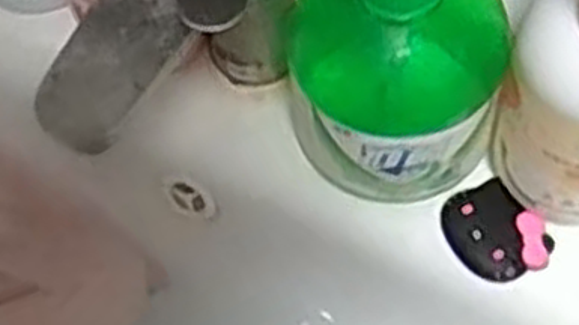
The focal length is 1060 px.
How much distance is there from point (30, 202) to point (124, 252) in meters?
0.05

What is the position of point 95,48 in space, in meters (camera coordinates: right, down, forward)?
(-0.068, -0.040, 0.367)

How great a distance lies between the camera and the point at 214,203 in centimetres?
49.5

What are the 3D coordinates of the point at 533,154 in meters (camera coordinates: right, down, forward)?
(0.088, -0.003, 0.400)

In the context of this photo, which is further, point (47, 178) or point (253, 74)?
point (47, 178)

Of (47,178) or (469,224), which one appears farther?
(47,178)

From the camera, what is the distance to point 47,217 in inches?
20.79

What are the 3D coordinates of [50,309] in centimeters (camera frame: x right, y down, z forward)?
(-11.6, 7.2, 51.4)

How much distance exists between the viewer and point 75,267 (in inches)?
20.53

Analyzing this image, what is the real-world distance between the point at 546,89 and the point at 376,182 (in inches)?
3.48

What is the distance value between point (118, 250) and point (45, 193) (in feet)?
0.16

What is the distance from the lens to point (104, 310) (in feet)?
1.69

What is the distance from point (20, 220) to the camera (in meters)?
0.53

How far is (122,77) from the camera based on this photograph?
360 millimetres

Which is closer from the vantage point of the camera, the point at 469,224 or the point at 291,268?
the point at 469,224

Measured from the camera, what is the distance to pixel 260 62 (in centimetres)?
47.1

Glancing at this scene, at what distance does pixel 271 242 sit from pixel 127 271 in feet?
0.25

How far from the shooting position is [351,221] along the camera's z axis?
48.9 centimetres

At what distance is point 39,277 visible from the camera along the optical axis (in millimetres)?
518

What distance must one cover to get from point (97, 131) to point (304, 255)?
0.16 metres

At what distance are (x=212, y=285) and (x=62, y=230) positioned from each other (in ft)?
0.27
